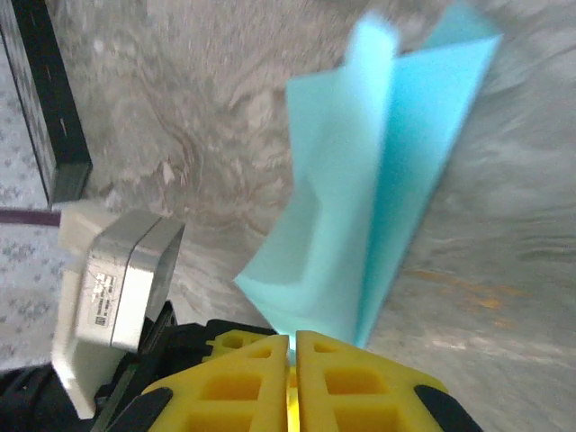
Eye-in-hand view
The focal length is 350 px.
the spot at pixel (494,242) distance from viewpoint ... 103 mm.
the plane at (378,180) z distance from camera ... 127 mm.
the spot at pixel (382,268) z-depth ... 135 mm.
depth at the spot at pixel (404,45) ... 112 mm.
